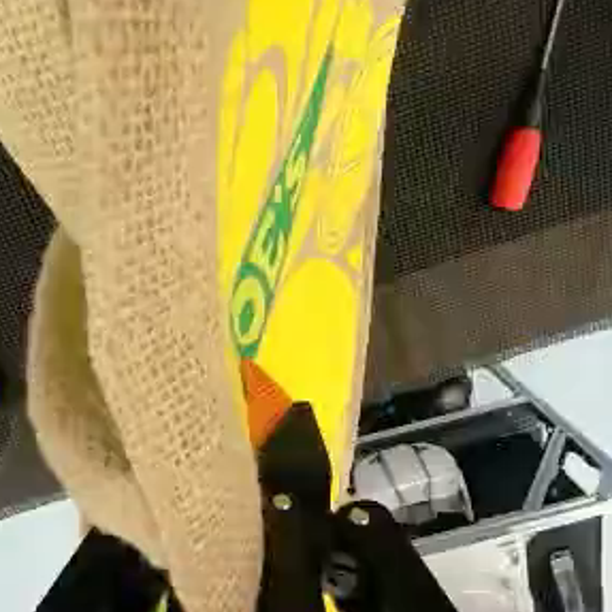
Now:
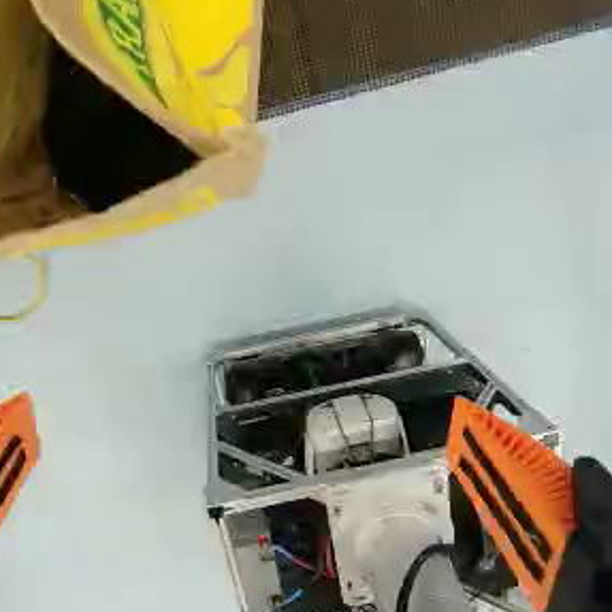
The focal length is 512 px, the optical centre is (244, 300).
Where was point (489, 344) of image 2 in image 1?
hidden
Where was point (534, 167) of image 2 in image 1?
hidden
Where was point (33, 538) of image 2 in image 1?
out of view
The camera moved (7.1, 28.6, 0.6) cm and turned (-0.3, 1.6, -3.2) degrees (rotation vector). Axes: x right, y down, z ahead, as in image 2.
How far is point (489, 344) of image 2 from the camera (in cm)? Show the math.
Match in image 1: hidden, so can't triangulate
Depth by eye ≈ 133.3 cm
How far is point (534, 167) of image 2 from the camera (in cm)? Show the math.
Match in image 1: hidden, so can't triangulate
Depth by eye ≈ 117.9 cm
